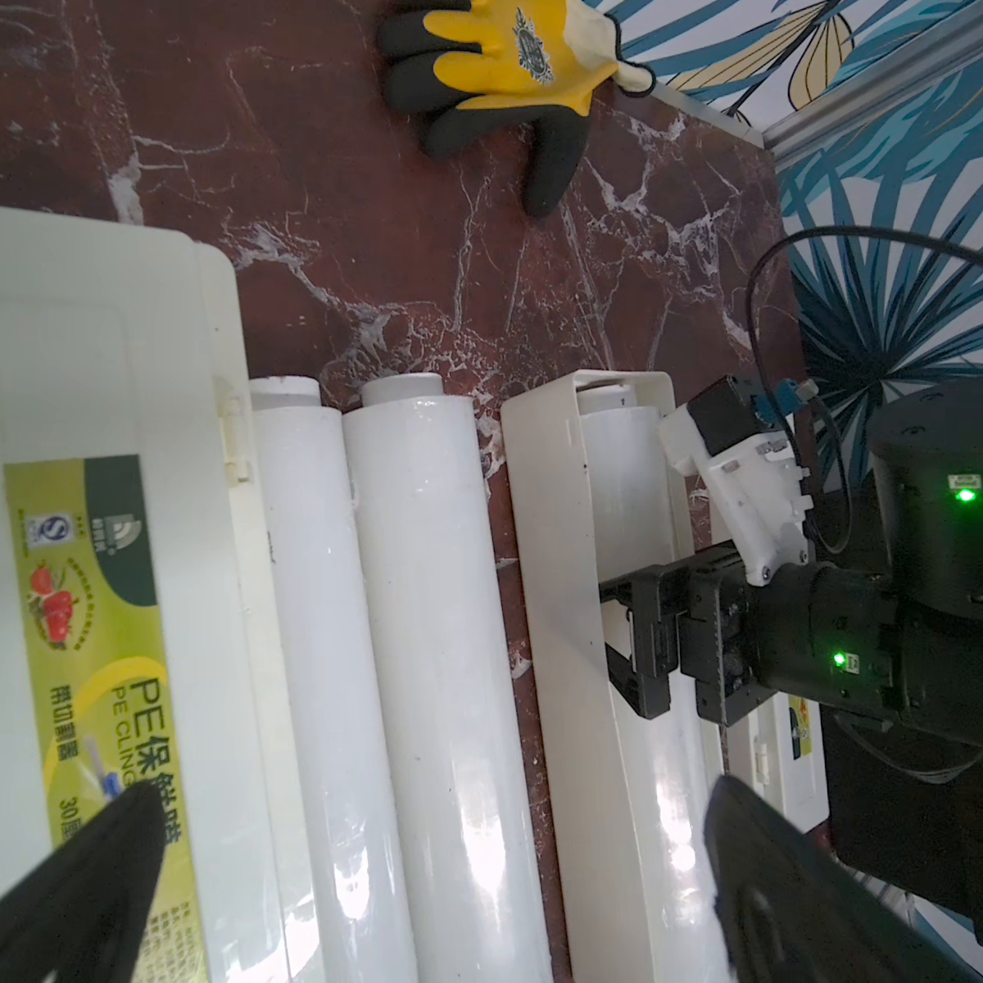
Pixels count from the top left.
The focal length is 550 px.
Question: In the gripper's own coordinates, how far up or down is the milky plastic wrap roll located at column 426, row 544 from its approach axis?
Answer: Move 42 millimetres down.

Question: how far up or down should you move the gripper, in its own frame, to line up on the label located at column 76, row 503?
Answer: Go 21 millimetres up.

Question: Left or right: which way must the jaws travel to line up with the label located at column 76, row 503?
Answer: I'd say left.

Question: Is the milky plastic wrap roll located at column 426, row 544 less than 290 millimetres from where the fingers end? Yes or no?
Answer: yes

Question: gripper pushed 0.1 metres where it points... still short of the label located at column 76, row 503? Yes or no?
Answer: no

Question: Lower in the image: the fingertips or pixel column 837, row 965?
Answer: Pixel column 837, row 965 is lower in the image.

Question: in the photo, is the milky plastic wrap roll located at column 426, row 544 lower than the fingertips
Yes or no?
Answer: No.

